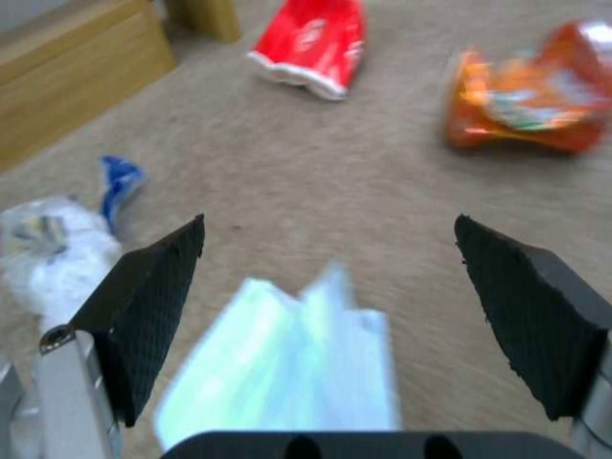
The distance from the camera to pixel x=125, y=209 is 30 centimeters.
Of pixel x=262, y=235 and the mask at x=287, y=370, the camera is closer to the mask at x=287, y=370.
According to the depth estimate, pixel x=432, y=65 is 31 centimeters from the camera.
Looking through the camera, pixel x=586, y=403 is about 7 centimeters away.
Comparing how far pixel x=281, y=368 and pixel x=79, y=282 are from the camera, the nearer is pixel x=281, y=368.
